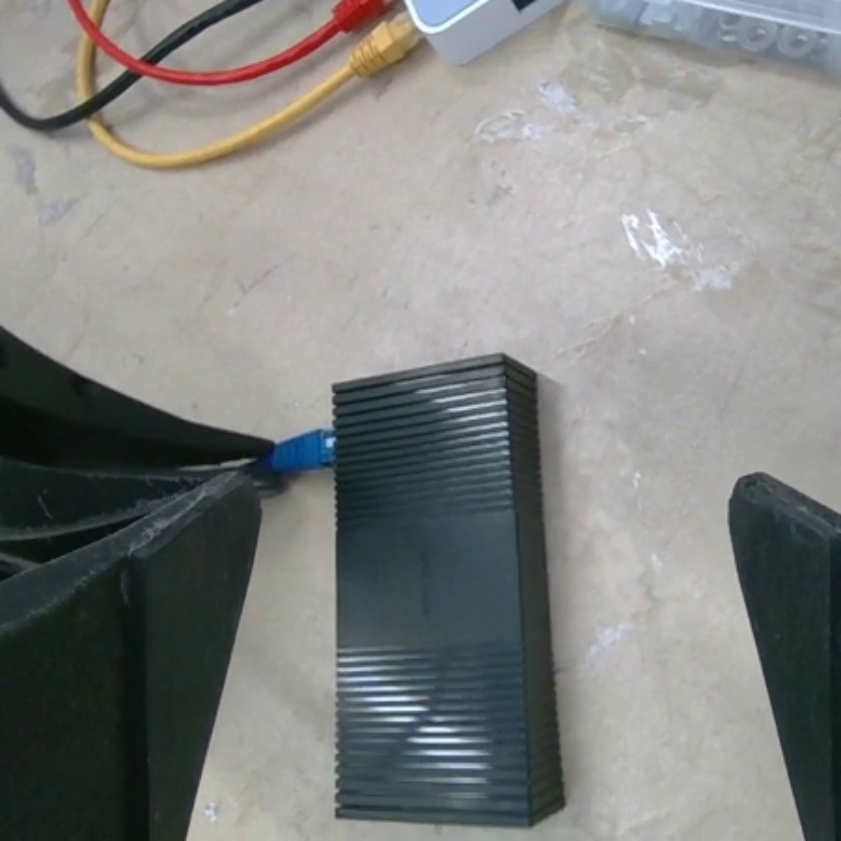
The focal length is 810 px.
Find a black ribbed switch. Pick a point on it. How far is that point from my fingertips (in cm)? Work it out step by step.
Where the fingertips would meet: pixel (491, 548), depth ≈ 14.8 cm
Black ribbed switch: pixel (444, 634), depth ≈ 24.6 cm
Forward = object depth − fingertip depth = 24.6 − 14.8 = 9.8 cm
Right of the fingertips ≈ -1.5 cm
Down from the fingertips ≈ 4.4 cm
Distance = √(forward² + right² + down²) = √(9.8² + (-1.5)² + 4.4²) = 10.8 cm
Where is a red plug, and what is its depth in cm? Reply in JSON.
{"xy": [362, 6], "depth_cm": 33.4}
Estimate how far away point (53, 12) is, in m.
0.441
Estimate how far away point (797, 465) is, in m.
0.242
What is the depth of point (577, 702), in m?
0.252
